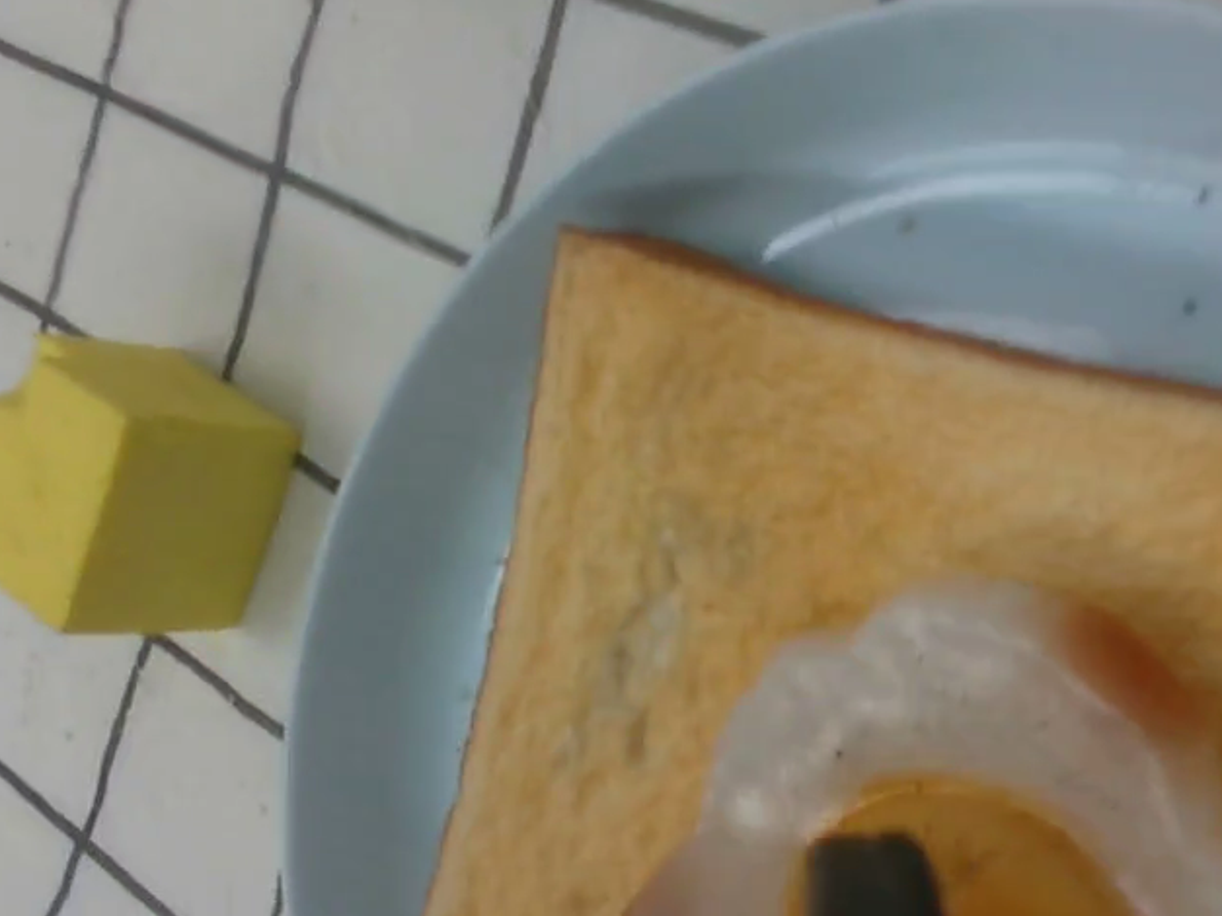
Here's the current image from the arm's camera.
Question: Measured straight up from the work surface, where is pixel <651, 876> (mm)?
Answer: 20 mm

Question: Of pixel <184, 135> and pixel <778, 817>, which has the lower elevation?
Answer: pixel <184, 135>

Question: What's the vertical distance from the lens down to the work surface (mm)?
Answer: 194 mm

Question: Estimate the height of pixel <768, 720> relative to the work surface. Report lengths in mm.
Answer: 20 mm

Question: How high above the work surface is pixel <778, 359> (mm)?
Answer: 19 mm

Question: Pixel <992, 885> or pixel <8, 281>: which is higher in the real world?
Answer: pixel <992, 885>

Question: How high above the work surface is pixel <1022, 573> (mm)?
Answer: 17 mm

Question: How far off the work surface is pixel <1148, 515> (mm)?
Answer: 17 mm

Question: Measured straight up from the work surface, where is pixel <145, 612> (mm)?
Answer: 18 mm

